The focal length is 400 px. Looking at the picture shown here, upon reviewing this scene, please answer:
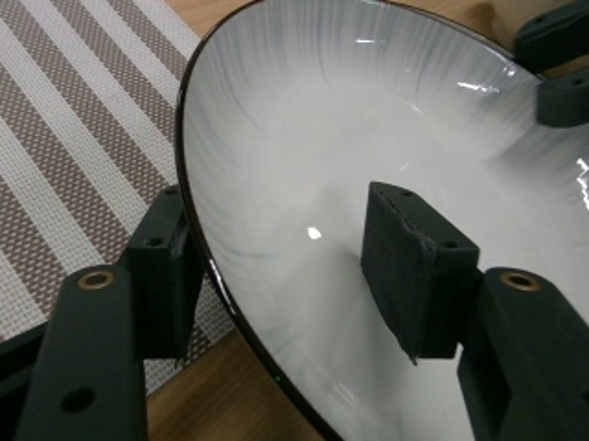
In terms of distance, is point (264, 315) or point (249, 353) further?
point (249, 353)

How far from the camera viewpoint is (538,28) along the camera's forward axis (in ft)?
0.562

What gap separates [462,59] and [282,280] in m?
0.144

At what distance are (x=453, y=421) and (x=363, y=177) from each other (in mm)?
89

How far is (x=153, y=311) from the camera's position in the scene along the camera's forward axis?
2.99 inches

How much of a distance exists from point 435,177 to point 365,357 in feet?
0.327

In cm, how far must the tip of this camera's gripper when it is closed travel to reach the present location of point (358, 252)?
3.0

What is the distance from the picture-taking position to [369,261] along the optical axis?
11.4 centimetres

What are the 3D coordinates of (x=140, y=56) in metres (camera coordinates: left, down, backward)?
(0.067, -0.072, -0.169)

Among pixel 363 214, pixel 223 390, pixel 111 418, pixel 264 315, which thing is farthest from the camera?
pixel 363 214

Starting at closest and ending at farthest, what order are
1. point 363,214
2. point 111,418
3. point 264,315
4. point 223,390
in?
1. point 111,418
2. point 264,315
3. point 223,390
4. point 363,214

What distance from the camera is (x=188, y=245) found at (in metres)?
0.084

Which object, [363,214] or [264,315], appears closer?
[264,315]

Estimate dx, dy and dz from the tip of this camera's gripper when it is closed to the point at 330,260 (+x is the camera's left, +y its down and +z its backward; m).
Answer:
(-0.011, 0.010, -0.012)

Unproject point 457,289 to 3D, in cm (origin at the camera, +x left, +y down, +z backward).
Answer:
(-3.1, 1.3, -7.9)

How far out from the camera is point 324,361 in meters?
0.099

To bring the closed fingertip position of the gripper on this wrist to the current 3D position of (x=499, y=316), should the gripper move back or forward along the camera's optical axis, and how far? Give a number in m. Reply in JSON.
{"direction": "back", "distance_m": 0.046}

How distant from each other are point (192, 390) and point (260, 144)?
0.081 metres

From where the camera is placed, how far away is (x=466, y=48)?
0.186 meters

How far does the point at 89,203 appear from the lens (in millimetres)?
130

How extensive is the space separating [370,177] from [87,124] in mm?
111

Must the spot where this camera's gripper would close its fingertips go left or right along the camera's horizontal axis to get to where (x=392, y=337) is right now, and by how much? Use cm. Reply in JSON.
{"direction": "right", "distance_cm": 2.7}

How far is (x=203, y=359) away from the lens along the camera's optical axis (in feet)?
0.391

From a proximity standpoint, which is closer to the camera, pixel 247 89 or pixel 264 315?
pixel 264 315

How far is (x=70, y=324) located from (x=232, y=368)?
0.070 meters

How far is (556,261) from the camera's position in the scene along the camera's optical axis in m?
0.168

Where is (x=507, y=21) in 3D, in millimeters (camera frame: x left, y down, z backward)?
(-130, -123, -255)
